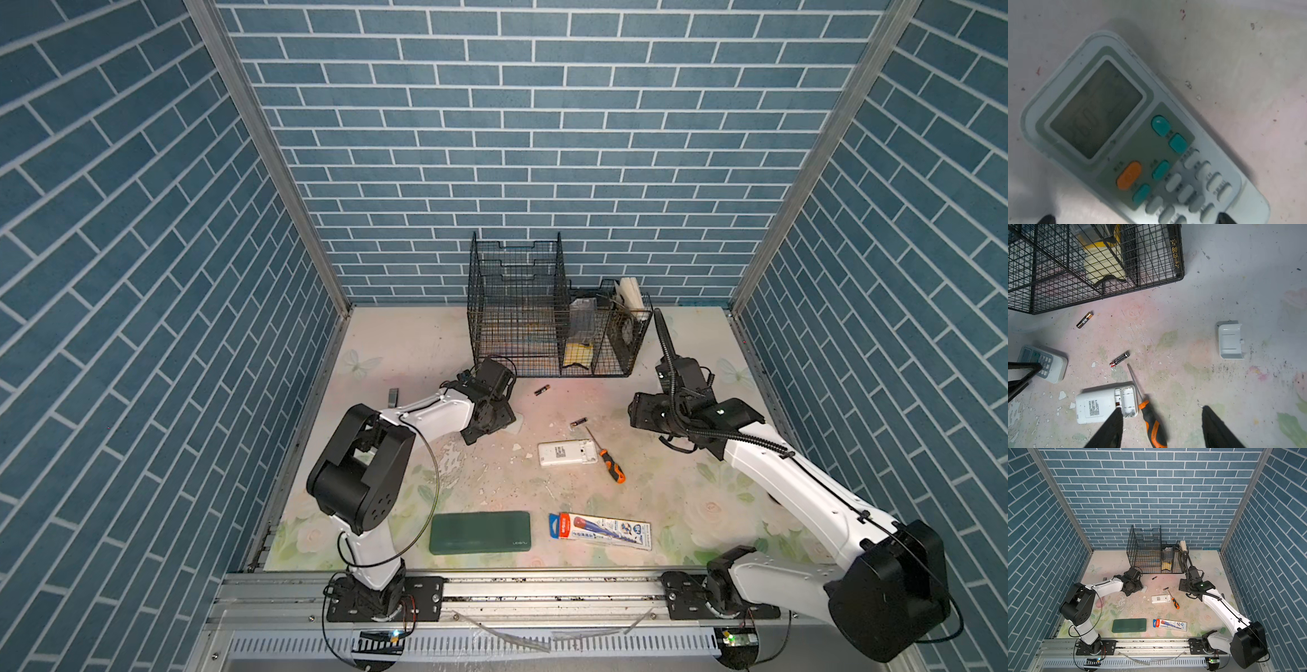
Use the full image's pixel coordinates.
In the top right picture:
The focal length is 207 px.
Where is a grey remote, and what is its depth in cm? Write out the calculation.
Pixel: (1127, 137)
Opposite edges: (1107, 205), (1192, 115)
Span in pixels = sqrt((1192 - 1107)^2 + (205 - 115)^2) = 124 px
True span: about 5.7 cm
Depth = focal length * true span / span in pixels = 207 * 5.7 / 124 = 9.5 cm
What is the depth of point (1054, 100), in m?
0.085
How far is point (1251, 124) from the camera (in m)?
0.126
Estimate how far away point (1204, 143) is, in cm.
10.6
